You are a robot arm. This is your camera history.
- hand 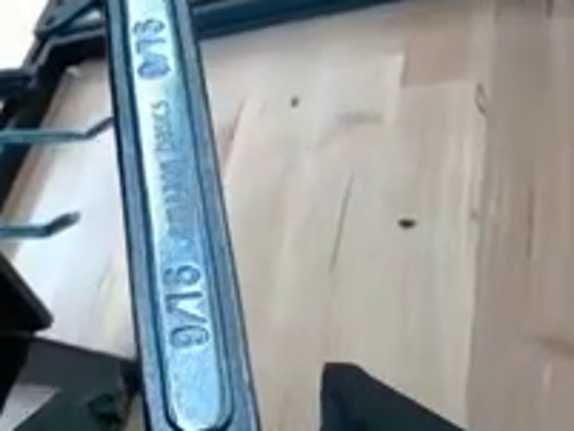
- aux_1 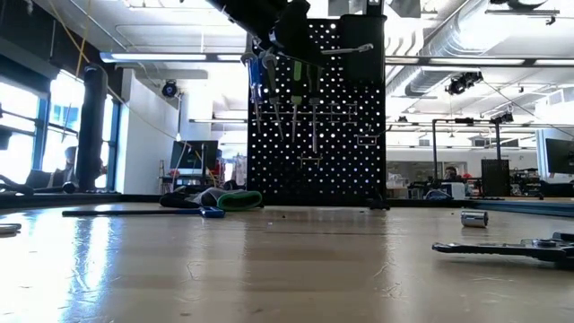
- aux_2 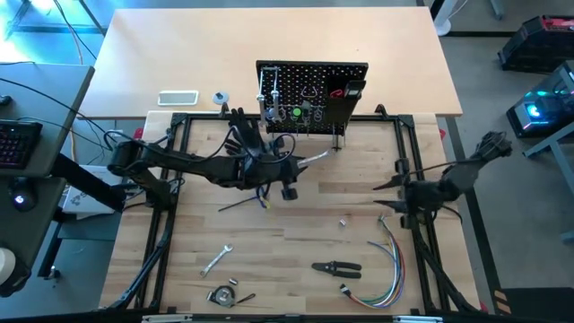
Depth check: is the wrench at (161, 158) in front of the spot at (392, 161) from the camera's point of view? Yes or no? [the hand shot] yes
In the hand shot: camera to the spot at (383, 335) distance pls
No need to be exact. 39 centimeters
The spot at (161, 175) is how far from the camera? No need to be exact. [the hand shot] 11 centimeters
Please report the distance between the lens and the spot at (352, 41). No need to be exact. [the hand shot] 52 centimeters
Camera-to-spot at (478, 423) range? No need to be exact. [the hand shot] 35 centimeters
